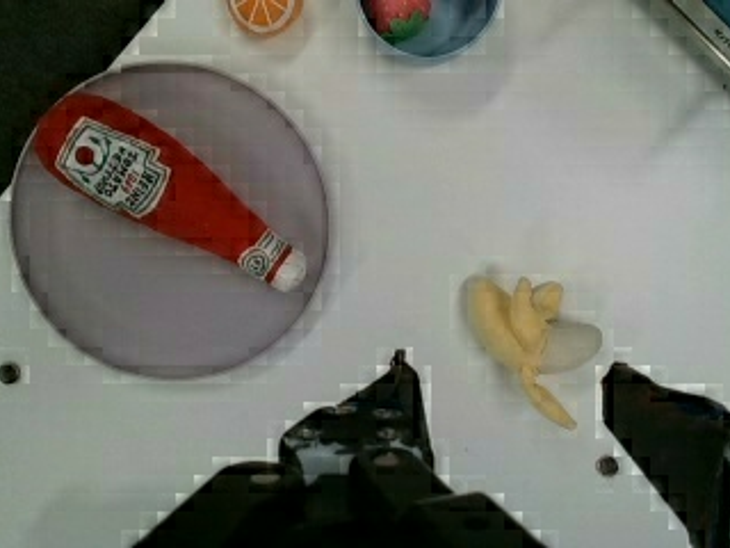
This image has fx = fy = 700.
The banana at (x=530, y=332) appears at a camera distance of 22 in.
The banana at (x=530, y=332) and point (x=523, y=218) sit about 4 in from each other.
Point (x=724, y=434) has a depth from the camera of 5 in.
Along the camera's viewing axis, point (x=448, y=119) is 23 in out.
Seen from the camera, point (x=505, y=476) lies at a depth of 23 in.
Along the camera's viewing axis, point (x=459, y=85) is 23 in out.
From the viewpoint of this photo, point (x=441, y=245) is 23 in away.
